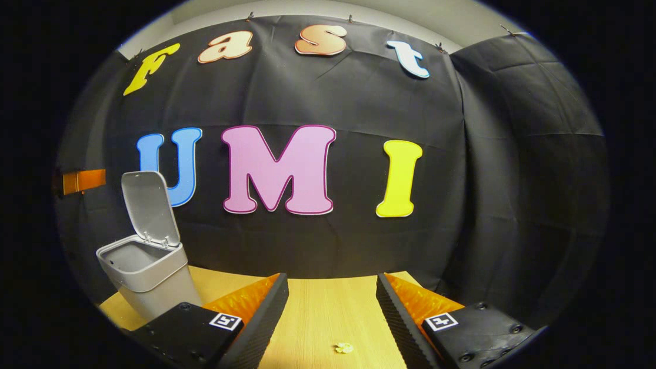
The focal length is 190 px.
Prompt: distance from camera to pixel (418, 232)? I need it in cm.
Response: around 83.3 cm

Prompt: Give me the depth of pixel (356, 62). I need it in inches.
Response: around 26.2 in

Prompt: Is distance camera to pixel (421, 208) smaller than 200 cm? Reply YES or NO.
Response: YES

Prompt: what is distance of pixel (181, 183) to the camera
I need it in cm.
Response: around 58.4 cm

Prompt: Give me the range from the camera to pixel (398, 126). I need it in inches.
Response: around 28.9 in

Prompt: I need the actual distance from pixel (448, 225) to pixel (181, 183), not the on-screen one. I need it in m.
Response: around 1.321 m

